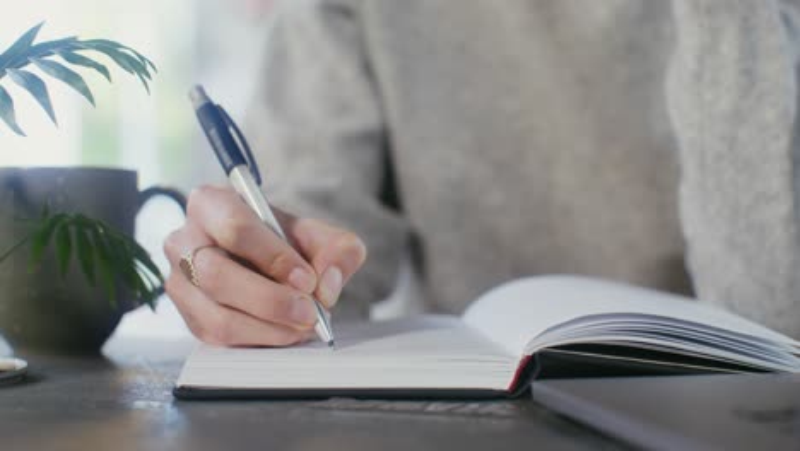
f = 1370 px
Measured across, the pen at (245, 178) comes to 1.1 cm.
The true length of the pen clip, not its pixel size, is 4.1 cm.
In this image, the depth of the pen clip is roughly 61.4 cm.
